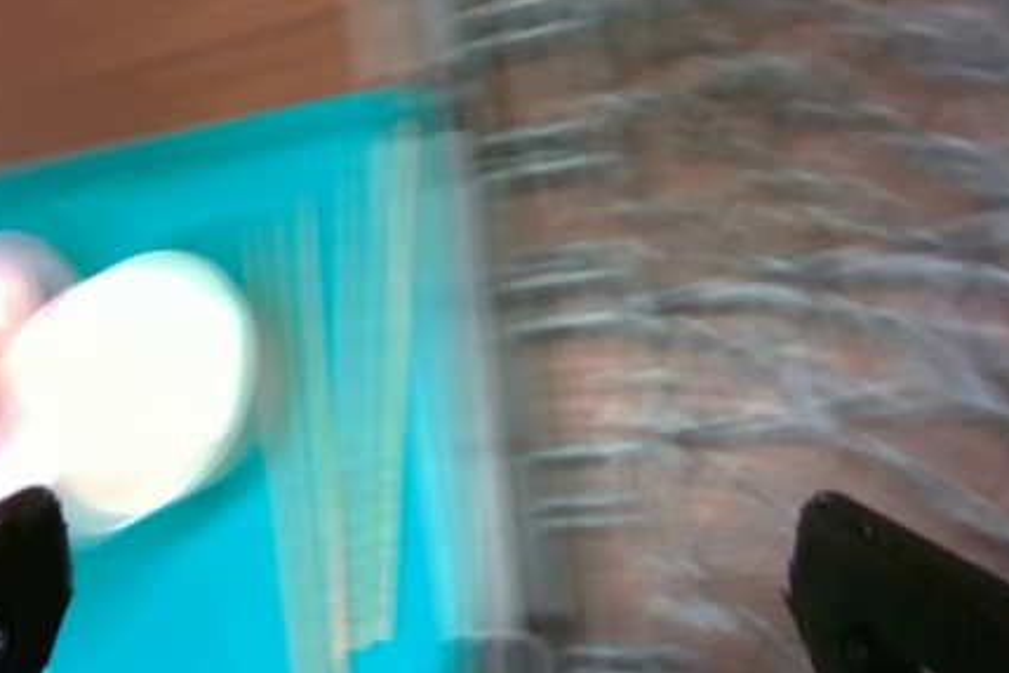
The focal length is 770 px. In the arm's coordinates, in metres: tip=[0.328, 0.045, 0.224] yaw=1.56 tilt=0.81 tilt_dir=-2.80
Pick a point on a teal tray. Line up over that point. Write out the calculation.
Teal tray: at (177, 610)
Going straight down, the gripper lands at: (629, 513)
Error right in the picture ≈ -0.214 m
Error up in the picture ≈ -0.045 m
Picture right, in the arm's axes = (cos(yaw), sin(yaw)) = (cos(1.56), sin(1.56)) = (0.011, 1.000)
Picture up, in the arm's axes = (-sin(yaw), cos(yaw)) = (-1.000, 0.011)
Move = error right · picture right + error up · picture up = -0.214 · (0.011, 1.000) + (-0.045) · (-1.000, 0.011) = (0.043, -0.214) m
New position = tip + move = (0.328, 0.045) + (0.043, -0.214) = (0.371, -0.169) m
Length of the move = √(0.043² + (-0.214)²) = 0.218 m
Lined up already (within 0.02 m)? 0.218 ≥ 0.02, so no
